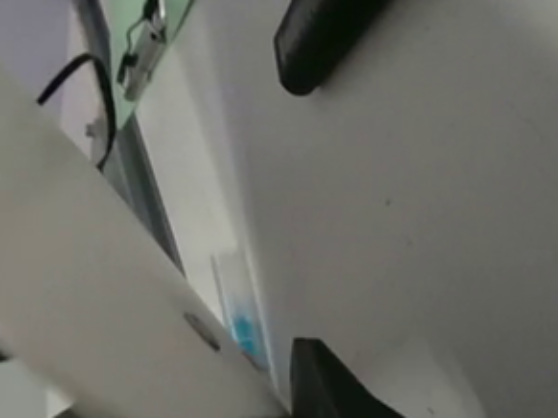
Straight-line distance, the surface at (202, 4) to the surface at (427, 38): 183 millimetres.
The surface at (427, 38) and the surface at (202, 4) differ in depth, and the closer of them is the surface at (427, 38).
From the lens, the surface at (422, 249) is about 168 millimetres away.
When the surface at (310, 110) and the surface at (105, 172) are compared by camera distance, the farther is the surface at (105, 172).
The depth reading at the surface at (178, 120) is 369 millimetres.
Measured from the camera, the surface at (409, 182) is 173 millimetres away.
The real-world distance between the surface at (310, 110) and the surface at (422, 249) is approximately 70 millimetres.
